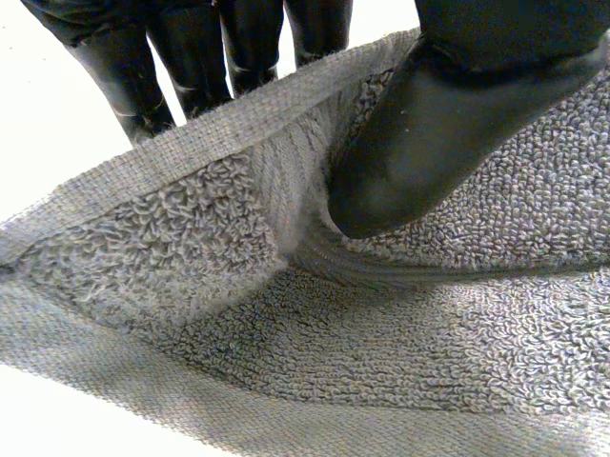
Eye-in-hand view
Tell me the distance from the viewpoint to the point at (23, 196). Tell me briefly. Estimated at 51.4 cm.
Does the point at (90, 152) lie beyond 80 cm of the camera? No.
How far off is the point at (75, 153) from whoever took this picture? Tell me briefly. Close to 51.6 cm.
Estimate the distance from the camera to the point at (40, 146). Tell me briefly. I'd estimate 50.2 cm.
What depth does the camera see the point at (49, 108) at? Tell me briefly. Roughly 49.1 cm from the viewpoint.
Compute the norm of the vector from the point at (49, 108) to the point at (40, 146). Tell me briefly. I'd say 5.3 cm.
